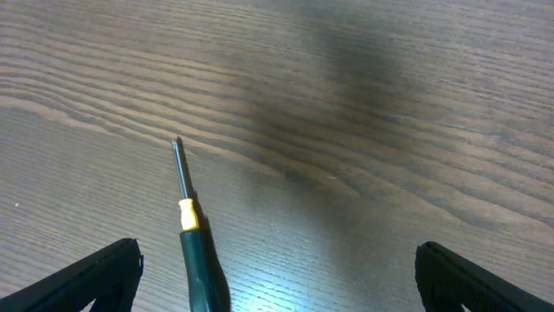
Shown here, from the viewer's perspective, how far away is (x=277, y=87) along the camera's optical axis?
0.235 metres

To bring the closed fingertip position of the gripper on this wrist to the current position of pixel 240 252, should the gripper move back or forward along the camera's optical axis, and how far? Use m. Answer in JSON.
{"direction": "forward", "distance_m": 0.118}

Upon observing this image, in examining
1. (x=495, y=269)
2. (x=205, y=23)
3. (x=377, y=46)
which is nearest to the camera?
(x=495, y=269)

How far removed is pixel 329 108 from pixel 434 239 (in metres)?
0.125

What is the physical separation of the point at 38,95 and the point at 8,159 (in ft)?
0.206

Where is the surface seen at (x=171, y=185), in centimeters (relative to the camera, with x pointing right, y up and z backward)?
(-8.7, -2.4, -22.8)

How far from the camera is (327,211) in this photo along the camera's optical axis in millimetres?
213

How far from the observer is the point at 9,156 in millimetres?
248

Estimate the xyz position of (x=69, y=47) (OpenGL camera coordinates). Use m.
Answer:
(-0.199, 0.104, -0.264)

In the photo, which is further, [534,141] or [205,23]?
[205,23]

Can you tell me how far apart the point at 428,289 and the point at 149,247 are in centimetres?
20.2

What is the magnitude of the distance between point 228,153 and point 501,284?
19.1cm

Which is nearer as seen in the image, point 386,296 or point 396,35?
point 386,296

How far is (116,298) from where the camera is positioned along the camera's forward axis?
0.274 feet

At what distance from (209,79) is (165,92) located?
4.1 centimetres

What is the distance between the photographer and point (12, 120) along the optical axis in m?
0.255

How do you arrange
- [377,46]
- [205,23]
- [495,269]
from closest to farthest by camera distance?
[495,269] < [377,46] < [205,23]

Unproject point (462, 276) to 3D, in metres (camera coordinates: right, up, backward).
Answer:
(0.047, -0.031, -0.072)

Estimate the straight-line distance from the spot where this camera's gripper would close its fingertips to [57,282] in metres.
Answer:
0.059

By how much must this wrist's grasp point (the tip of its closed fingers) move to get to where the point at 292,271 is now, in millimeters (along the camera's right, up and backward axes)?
(11, -51, -112)

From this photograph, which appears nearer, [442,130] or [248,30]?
[442,130]

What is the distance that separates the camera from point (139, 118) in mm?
242

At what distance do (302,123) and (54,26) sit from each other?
26.1cm

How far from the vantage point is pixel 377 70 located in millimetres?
230

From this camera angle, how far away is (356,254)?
20.5 centimetres

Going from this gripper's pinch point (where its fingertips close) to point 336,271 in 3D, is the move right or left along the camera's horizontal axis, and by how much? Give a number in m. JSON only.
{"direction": "right", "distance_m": 0.043}

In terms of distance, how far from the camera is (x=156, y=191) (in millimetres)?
229
